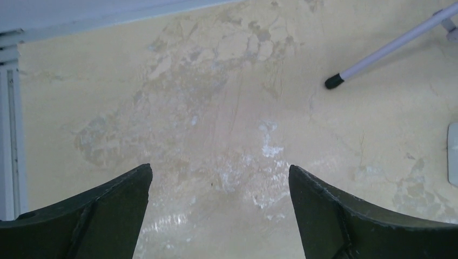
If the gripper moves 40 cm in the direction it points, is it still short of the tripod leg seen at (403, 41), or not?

no

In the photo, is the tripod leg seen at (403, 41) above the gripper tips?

yes

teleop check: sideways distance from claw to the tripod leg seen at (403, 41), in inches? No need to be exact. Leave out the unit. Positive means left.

-9

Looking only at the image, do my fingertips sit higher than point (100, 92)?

no

